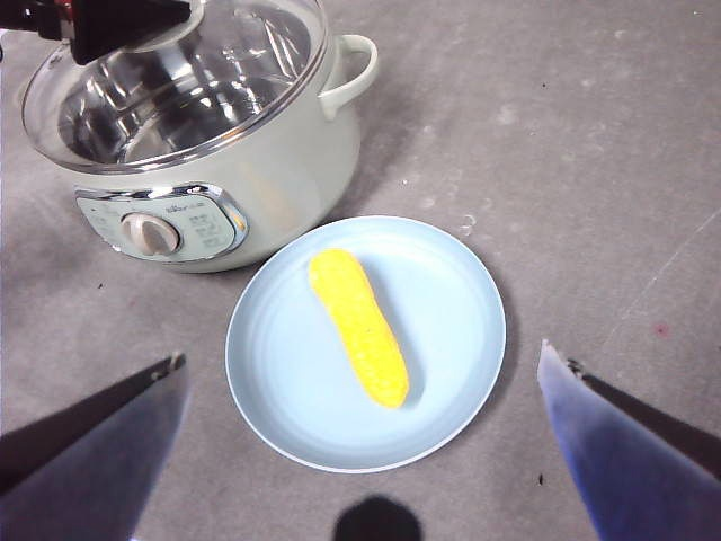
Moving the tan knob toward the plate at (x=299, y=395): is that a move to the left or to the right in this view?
right
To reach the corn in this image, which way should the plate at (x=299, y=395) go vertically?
up
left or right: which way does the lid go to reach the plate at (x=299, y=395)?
right
